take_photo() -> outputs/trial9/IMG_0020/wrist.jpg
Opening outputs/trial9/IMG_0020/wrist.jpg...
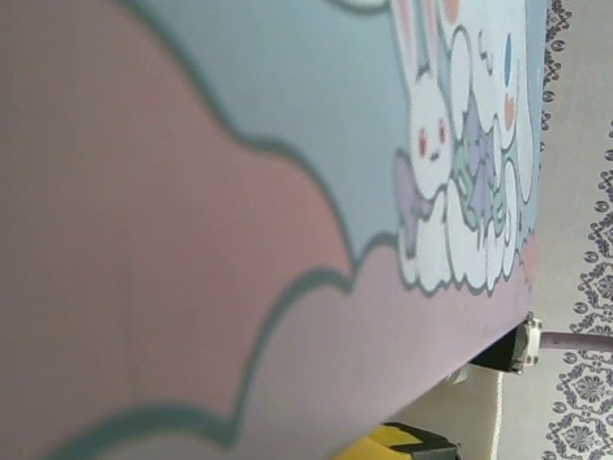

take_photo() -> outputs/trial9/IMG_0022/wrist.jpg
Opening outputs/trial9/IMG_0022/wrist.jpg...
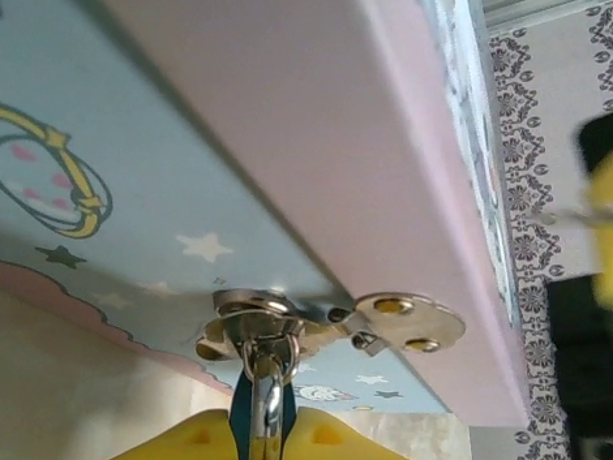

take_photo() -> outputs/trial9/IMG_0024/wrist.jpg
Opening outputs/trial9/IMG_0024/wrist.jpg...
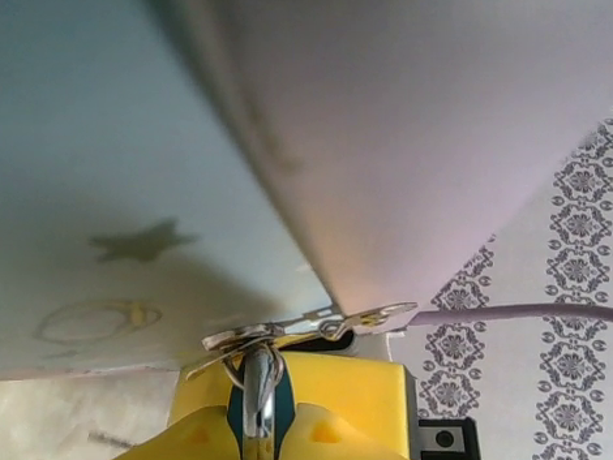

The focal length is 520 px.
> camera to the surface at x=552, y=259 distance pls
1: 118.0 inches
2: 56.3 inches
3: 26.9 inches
3
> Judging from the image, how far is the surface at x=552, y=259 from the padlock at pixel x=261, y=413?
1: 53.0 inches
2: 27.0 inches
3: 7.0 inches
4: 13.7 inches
2
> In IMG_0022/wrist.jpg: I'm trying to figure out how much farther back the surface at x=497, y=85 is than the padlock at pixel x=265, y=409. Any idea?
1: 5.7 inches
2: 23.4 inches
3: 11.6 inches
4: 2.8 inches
2
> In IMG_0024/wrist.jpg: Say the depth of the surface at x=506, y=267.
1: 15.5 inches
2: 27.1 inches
2
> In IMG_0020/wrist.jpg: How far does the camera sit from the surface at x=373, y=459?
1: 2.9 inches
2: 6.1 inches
1
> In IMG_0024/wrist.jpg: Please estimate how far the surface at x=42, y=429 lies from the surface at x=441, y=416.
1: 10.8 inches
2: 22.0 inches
2
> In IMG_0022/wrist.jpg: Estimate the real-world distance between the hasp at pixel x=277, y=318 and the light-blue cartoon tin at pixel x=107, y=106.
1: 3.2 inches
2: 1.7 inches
2
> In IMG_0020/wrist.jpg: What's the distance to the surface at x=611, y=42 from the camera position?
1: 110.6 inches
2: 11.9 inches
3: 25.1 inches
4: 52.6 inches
3
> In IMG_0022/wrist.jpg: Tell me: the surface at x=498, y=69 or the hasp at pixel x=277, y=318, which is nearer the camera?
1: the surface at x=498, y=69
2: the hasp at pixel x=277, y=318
2
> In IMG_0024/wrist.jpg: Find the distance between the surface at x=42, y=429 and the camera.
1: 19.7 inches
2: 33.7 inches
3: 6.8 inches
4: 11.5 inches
3
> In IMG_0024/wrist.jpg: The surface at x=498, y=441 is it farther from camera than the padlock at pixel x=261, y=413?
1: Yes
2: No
1
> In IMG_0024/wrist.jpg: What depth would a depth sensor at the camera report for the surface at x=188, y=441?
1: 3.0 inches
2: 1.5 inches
1
